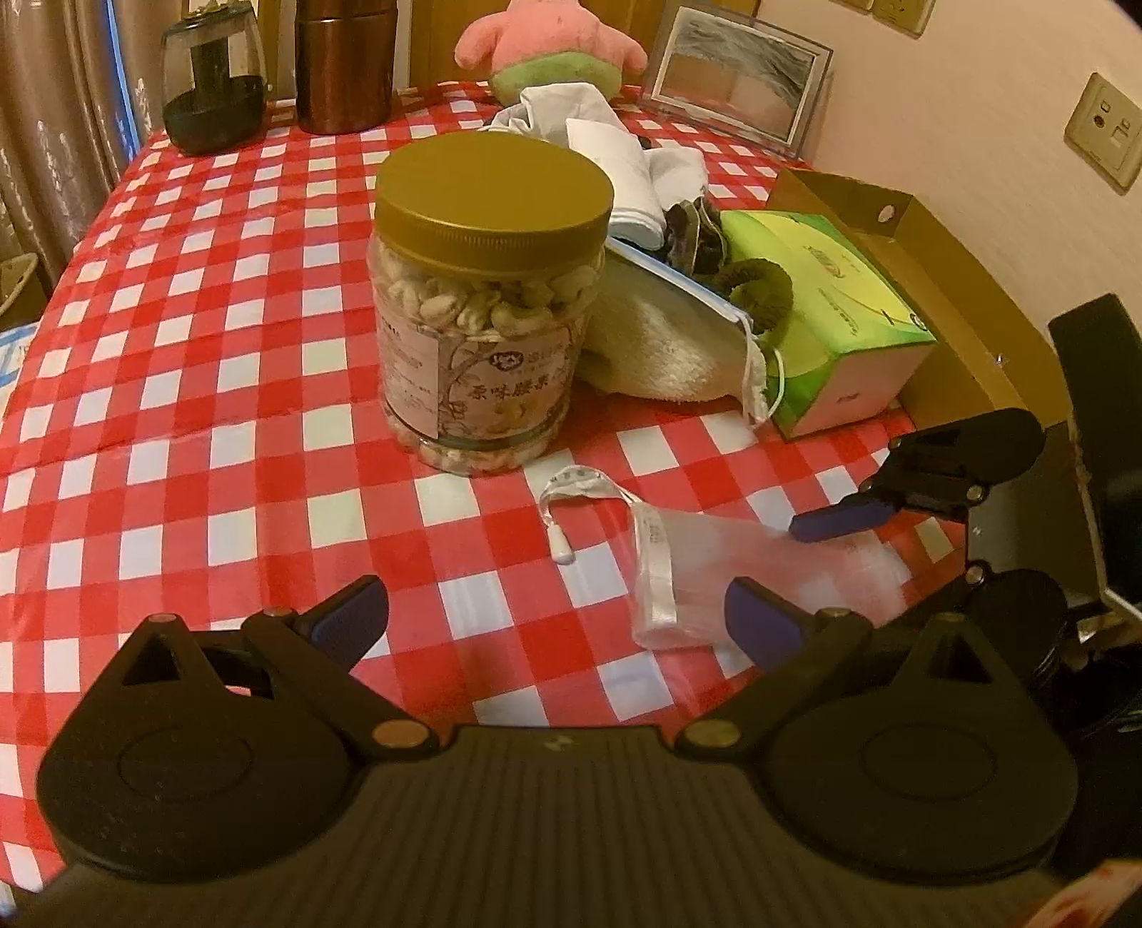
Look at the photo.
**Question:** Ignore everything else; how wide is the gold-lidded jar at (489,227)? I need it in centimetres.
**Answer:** The gold-lidded jar at (489,227): about 8.8 centimetres.

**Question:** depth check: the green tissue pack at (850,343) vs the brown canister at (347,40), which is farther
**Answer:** The brown canister, I'd say.

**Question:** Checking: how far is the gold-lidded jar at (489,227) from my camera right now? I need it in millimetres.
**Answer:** Depth: 162 millimetres.

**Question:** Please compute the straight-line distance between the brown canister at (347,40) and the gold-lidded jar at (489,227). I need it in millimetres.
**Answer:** About 449 millimetres, straight-line.

